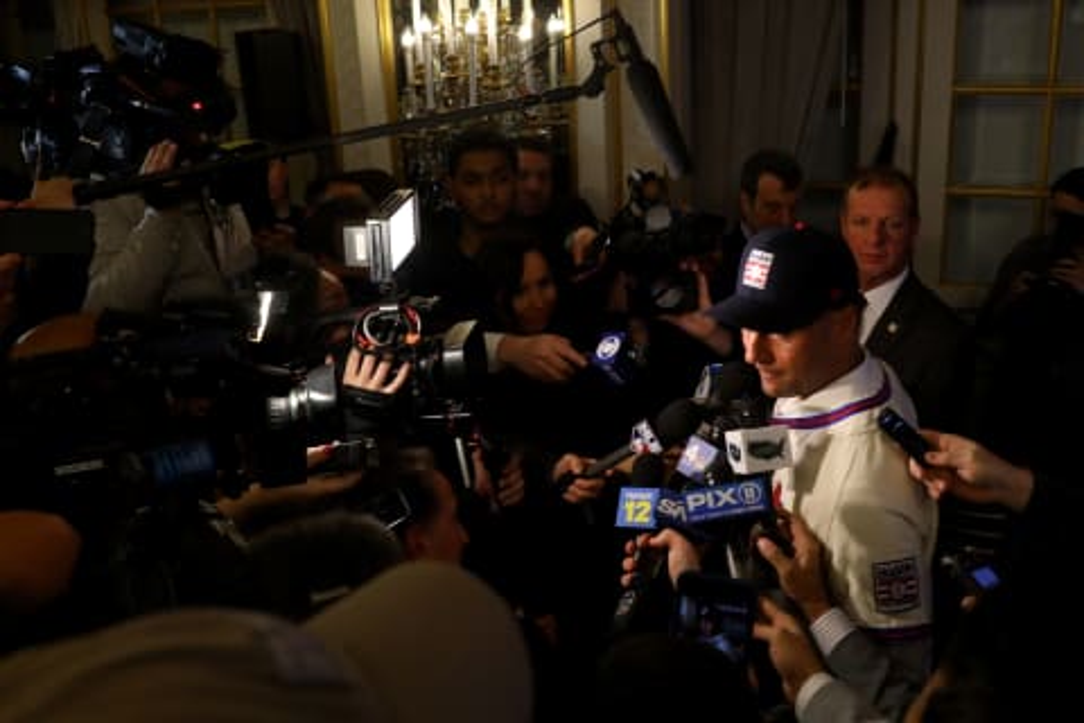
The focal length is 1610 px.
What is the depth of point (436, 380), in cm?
279.0
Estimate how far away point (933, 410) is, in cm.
325.4
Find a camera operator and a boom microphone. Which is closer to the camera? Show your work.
Camera operator: at (170, 213), depth ≈ 311.8 cm
Boom microphone: at (651, 100), depth ≈ 283.4 cm
Comparison: 283.4 < 311.8
Closer to the camera: boom microphone
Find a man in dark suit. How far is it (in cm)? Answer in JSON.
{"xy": [918, 349], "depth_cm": 331.4}
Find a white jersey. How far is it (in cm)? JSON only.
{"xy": [861, 498], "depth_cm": 243.4}
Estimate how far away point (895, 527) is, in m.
2.41
